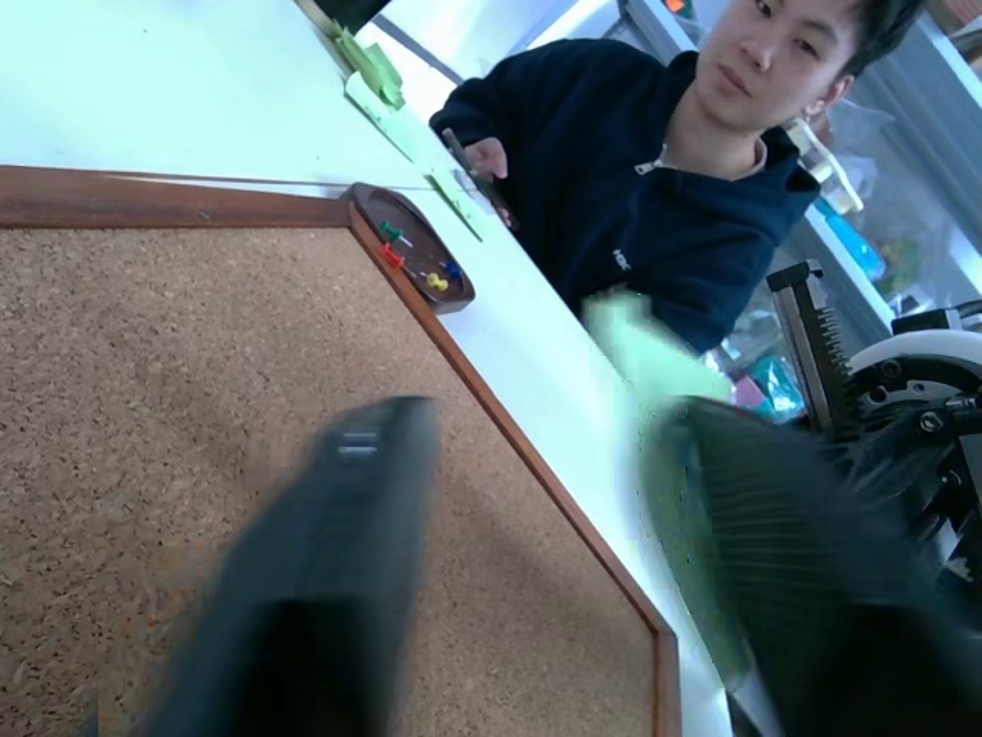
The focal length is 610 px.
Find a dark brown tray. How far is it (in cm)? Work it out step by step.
Pixel: (379, 206)
Edge pixels: (365, 184), (464, 306)
Size in pixels = √((464 - 365)² + (306 - 184)²) = 157 px
Real size ≈ 9.6 cm
Distance from the camera = focal length · real size / size in pixels = 610 · 9.6 / 157 = 37.3 cm
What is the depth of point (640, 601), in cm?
32.6
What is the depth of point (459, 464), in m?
0.26
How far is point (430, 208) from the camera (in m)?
0.51
